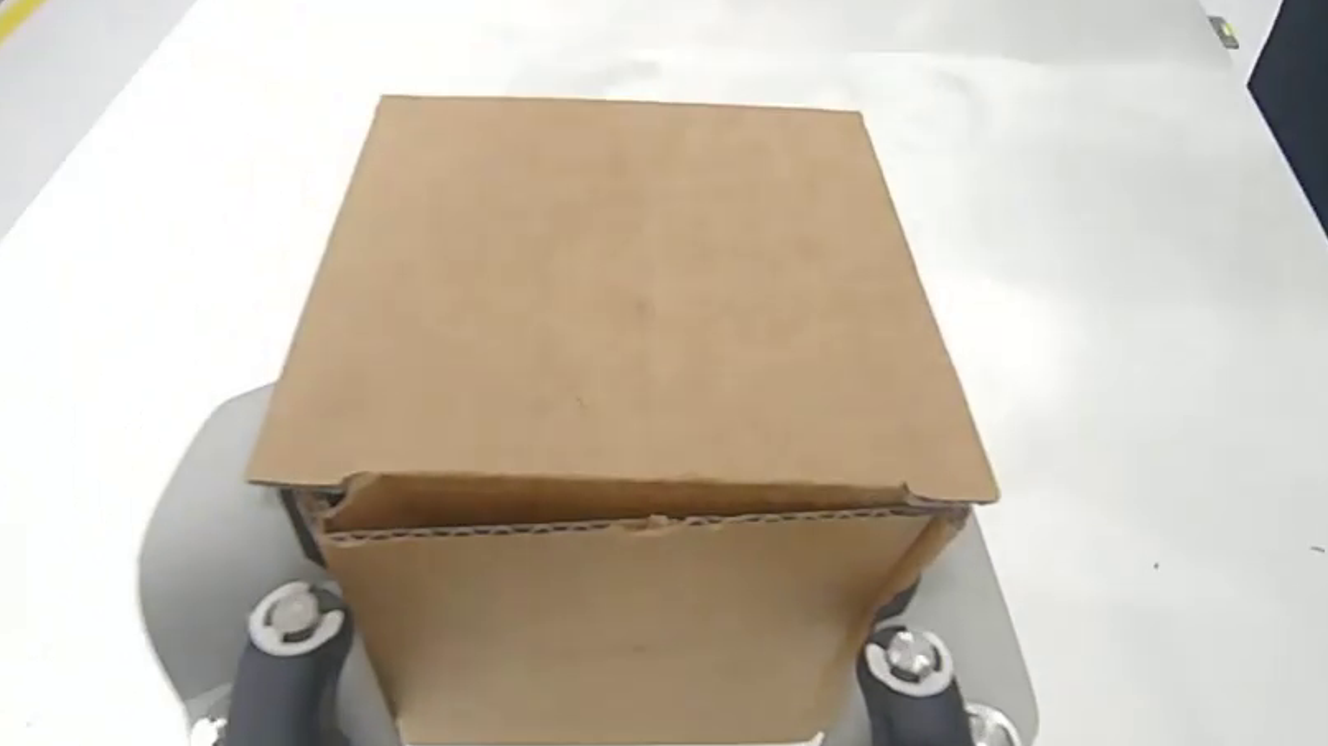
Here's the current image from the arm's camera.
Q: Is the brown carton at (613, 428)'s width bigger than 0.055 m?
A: Yes.
